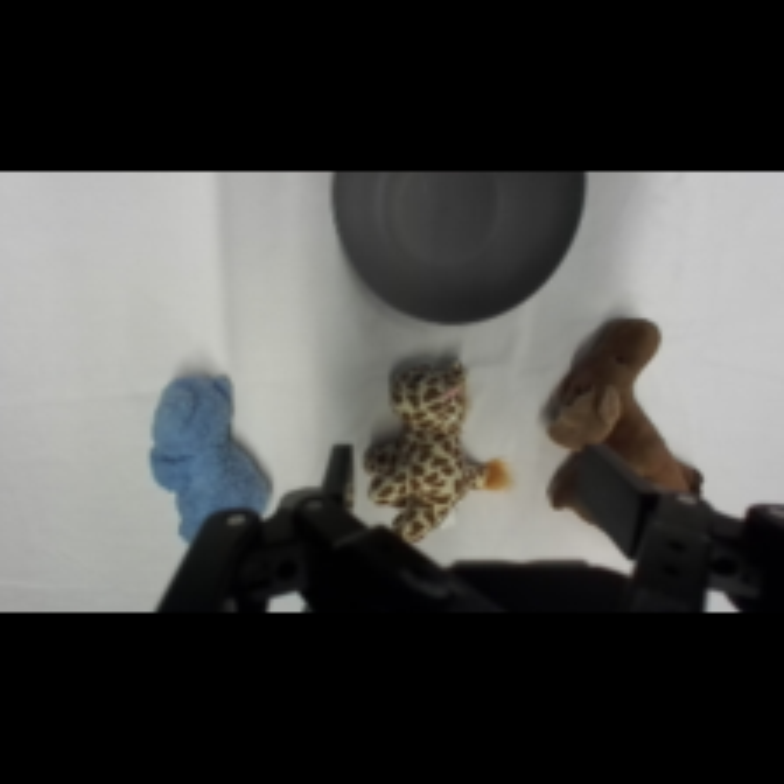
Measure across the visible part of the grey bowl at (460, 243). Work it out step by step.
Physical size ≈ 16.5 cm
Edges: (344, 248), (568, 248)
Size in pixels = 568 − 344 = 224 px
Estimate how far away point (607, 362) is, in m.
0.353
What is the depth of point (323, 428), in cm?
40.9
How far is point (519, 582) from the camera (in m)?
0.084
